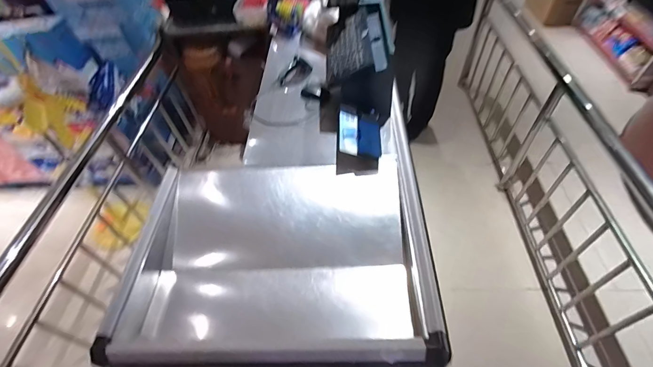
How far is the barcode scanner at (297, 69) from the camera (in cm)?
138.5
